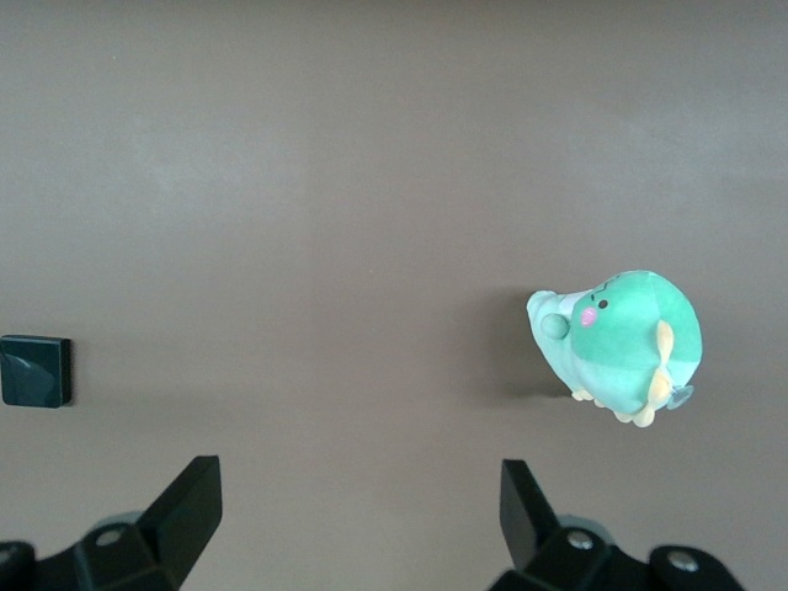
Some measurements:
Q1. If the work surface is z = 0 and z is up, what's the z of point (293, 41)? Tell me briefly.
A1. Its height is 0.0 centimetres.

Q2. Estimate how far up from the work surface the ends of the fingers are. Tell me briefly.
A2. The drop is 40.0 centimetres.

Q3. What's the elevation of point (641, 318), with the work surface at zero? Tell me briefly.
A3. Its height is 17.6 centimetres.

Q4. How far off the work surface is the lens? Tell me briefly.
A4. It's 55.5 centimetres up.

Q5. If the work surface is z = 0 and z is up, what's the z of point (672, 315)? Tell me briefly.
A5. It's 17.6 centimetres up.

